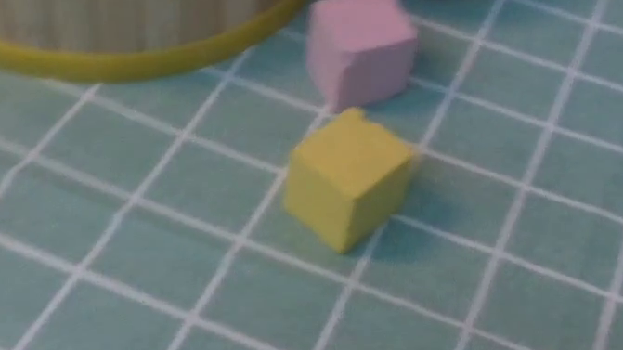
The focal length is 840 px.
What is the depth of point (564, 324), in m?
0.325
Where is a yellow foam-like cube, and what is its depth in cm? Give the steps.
Pixel: (353, 160)
Endpoints: (306, 225), (387, 130)
Span in the image = sqrt((387 - 306)^2 + (225 - 130)^2) = 125 px
Real span ≈ 4.9 cm
Depth = focal length * real span / span in the image = 840 * 4.9 / 125 = 32.9 cm
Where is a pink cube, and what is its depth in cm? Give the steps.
Pixel: (360, 44)
Endpoints: (307, 60), (416, 36)
Span in the image = sqrt((416 - 307)^2 + (60 - 36)^2) = 112 px
Real span ≈ 5.2 cm
Depth = focal length * real span / span in the image = 840 * 5.2 / 112 = 39.0 cm
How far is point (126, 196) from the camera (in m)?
0.344
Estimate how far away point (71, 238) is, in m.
0.331
